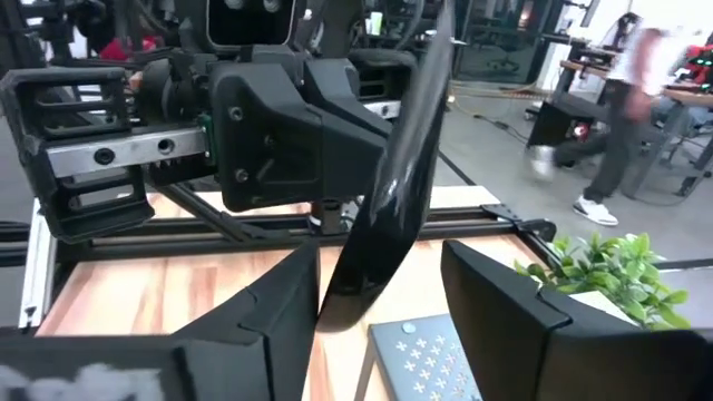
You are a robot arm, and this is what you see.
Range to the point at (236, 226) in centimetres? 55.4
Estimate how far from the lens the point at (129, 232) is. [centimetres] 55.0
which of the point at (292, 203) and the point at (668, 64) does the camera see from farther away point at (668, 64)
